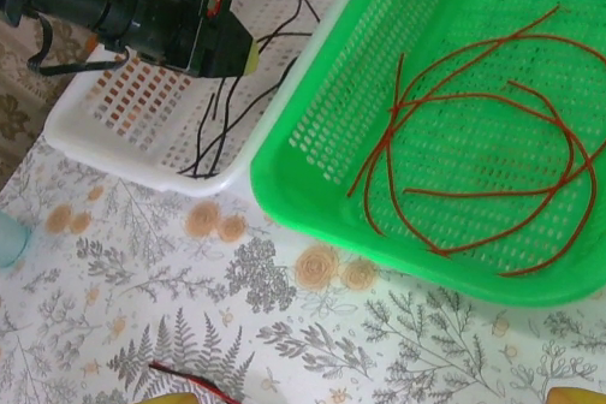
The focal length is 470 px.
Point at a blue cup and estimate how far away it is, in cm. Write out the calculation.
Pixel: (1, 235)
Opposite edges: (4, 213), (4, 266)
Size in the image = 266 - 213 = 53 px
Physical size ≈ 6.2 cm
Depth = focal length × physical size / size in the image = 470 × 6.2 / 53 = 55.0 cm
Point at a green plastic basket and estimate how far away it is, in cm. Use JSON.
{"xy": [421, 3], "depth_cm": 45.2}
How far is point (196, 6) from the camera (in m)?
0.358
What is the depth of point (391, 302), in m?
0.370
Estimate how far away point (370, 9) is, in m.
0.401
